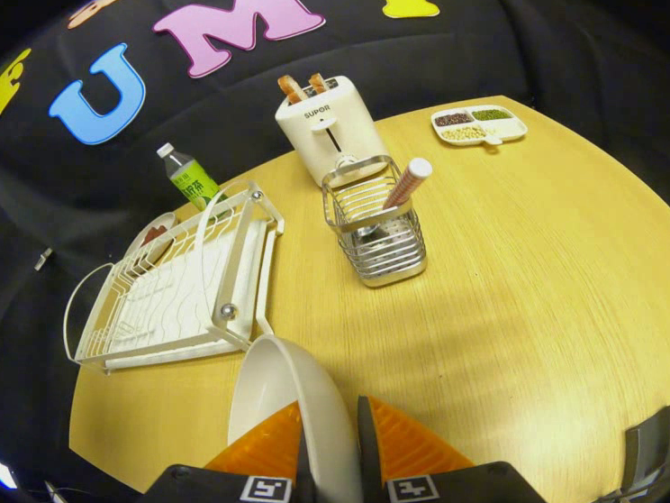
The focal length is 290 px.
Input: When you look at this picture and think about how far things are from the camera, which would you say is nearer, the spot at pixel column 146, row 385 or the spot at pixel column 593, row 258?
Output: spot at pixel column 593, row 258
Input: Identify whichever of the spot at pixel column 438, row 399 and the spot at pixel column 253, row 160 lies farther from the camera.
Output: spot at pixel column 253, row 160
Input: Which one is less deep in the scene, the spot at pixel column 227, row 308 or the spot at pixel column 223, row 168?
Output: spot at pixel column 227, row 308
Input: Is the gap between the camera and the spot at pixel column 324, row 114 smaller than 20 cm? (yes/no)
Output: No
Input: Checking: how far is the spot at pixel column 253, row 160 from the spot at pixel column 227, row 308? (Unit: centimeters) Leave out the unit.
Output: 61.3
